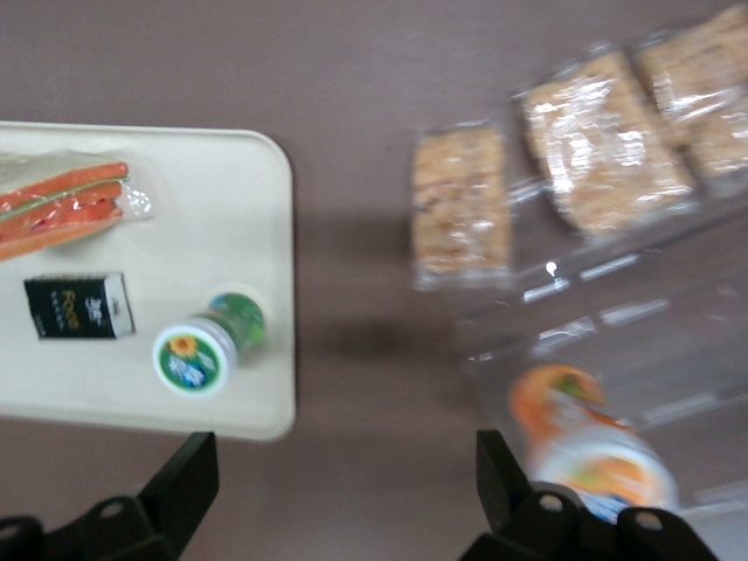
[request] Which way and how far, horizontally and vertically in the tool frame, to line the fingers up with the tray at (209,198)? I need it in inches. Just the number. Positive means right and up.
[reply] -5.0, 3.6
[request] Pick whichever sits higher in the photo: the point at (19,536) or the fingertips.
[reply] the fingertips
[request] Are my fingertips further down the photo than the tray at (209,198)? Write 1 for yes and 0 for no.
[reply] 1
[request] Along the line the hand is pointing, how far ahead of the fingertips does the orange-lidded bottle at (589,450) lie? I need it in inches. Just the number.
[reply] 1.6
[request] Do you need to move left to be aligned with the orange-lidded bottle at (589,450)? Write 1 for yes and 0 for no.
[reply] 0
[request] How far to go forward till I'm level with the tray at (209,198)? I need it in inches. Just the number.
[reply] 8.5
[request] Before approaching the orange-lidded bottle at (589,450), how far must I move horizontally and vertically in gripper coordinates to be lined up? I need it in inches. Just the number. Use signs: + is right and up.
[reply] 4.1, -1.1
